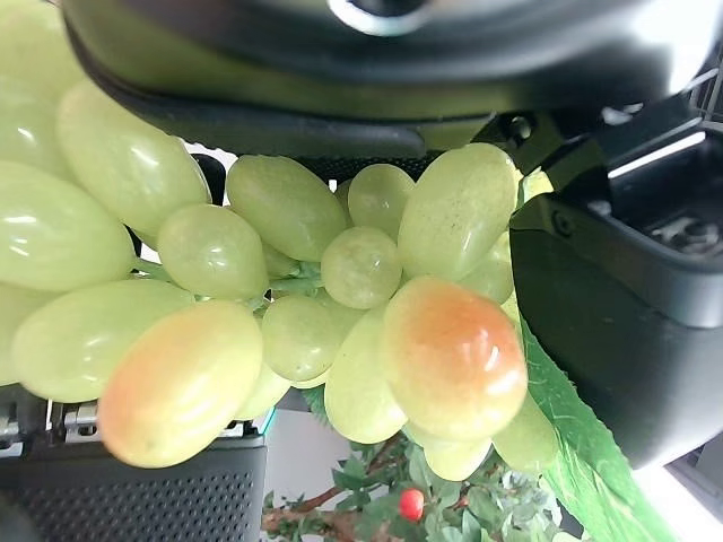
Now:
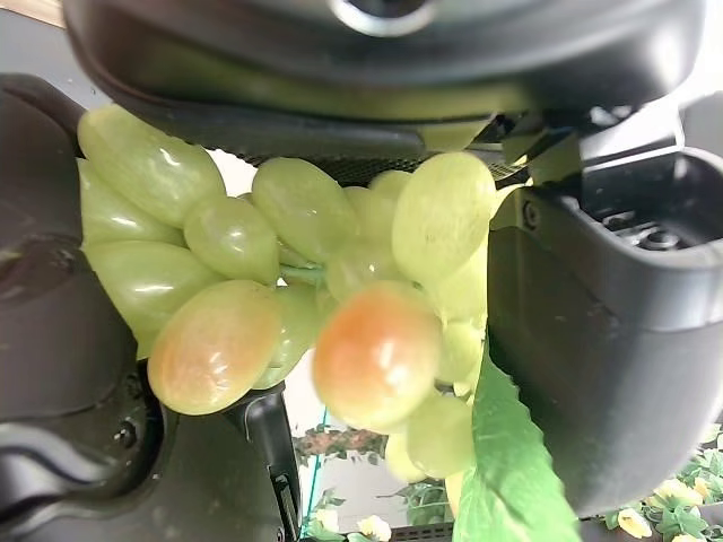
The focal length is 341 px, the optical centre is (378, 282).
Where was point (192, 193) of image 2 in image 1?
[234, 286]
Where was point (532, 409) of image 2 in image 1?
on the gripper
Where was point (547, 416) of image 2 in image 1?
on the gripper
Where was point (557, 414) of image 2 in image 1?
on the gripper
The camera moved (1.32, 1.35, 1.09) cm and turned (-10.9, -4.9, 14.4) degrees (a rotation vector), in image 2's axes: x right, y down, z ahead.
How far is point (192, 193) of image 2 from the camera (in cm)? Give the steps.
Same point in image 1: (234, 286)
Lens distortion: small
Without the rotation = (234, 286) rotated by (10.9, 4.9, -14.4) degrees = (264, 254)
Shift in x = 264 - 192 = 72 px
Pixels from centre = 264 - 378 = -114 px
Depth = (focal length * move right - pixels from centre * move ahead) / shift = (341 * 1.32 - (-114) * 1.09) / 72 = (450.12 - (-124.26)) / 72 = 574.38 / 72 = 8.0 cm
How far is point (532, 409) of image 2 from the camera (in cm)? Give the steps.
Same point in image 1: it moves with the camera, so can't triangulate
Depth by eye ≈ 7.2 cm
